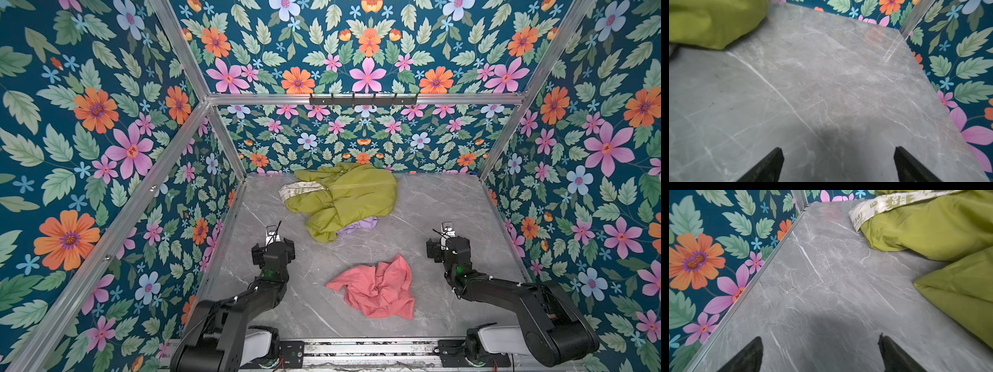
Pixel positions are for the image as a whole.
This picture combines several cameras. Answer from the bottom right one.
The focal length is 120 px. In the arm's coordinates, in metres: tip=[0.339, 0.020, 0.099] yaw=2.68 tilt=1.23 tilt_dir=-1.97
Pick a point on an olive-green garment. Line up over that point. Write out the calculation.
Olive-green garment: pixel (941, 226)
Spot straight below the gripper: (834, 365)
Gap right in the image ~ 0.176 m
Gap up in the image ~ 0.141 m
Image right, in the arm's axes = (cos(yaw), sin(yaw)) = (cos(2.68), sin(2.68)) = (-0.895, 0.445)
Image up, in the arm's axes = (-sin(yaw), cos(yaw)) = (-0.445, -0.895)
Move = gap right * image right + gap up * image up = 0.176 * (-0.895, 0.445) + 0.141 * (-0.445, -0.895) = (-0.220, -0.048) m
Target = tip + move = (0.339, 0.020) + (-0.220, -0.048) = (0.119, -0.028) m
Length of the move = sqrt((-0.220)**2 + (-0.048)**2) = 0.225 m
Lined up to begin with (within 0.02 m)? 0.225 >= 0.02, so no
